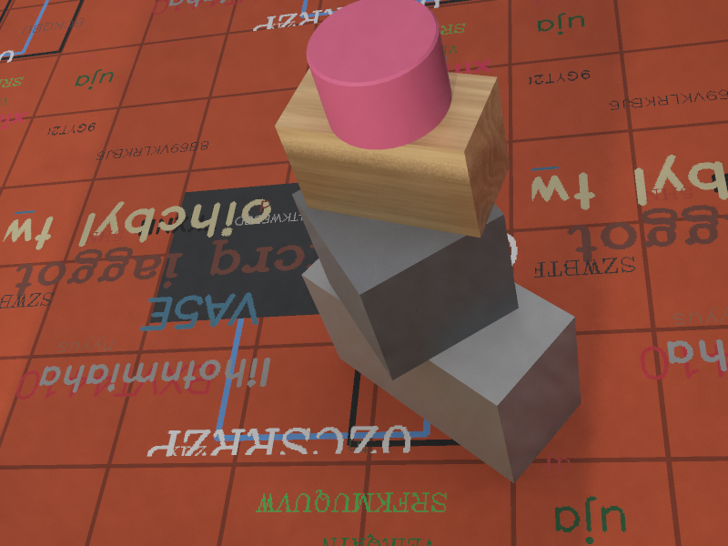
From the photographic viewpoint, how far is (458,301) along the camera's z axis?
264 mm

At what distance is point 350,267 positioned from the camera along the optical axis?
0.811ft

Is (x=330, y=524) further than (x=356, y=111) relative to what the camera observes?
Yes

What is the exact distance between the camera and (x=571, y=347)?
28.4 cm

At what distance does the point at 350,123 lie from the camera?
0.719ft

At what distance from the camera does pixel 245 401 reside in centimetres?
34.8

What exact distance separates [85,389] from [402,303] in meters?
0.173

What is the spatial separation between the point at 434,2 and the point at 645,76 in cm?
12.1

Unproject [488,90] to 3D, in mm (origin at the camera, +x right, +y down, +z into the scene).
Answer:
(31, -46, 229)

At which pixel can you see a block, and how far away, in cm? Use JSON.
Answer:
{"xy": [409, 175], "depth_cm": 23.3}

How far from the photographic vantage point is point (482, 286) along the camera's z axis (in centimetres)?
26.4

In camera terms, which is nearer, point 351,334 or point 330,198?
point 330,198

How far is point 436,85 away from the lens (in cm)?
21.7

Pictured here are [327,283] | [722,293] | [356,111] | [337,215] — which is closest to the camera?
[356,111]

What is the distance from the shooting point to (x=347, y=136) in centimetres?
22.5

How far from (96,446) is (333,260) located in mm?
150

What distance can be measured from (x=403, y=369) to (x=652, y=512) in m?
0.093

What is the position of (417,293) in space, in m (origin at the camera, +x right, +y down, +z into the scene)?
(0.015, 0.006, 0.252)
